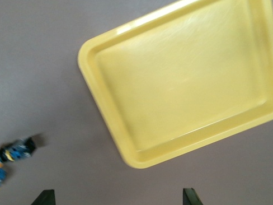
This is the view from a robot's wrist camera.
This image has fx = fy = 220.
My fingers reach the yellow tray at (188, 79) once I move 118 mm to the right, 95 mm up and 259 mm forward.
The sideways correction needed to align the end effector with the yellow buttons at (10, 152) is 225 mm to the left.
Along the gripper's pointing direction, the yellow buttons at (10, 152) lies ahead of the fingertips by 249 mm.
